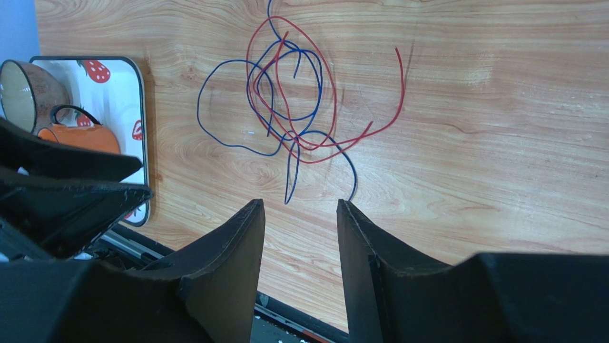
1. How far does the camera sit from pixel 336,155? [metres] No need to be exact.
Around 0.32 m
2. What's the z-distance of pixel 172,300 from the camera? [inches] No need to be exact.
Around 2 in
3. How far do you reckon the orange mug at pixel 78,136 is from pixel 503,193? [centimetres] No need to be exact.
Around 55 cm
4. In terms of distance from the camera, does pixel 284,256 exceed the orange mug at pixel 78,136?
No
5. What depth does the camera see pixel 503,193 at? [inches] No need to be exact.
Around 10 in
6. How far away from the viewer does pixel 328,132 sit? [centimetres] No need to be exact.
Around 32 cm
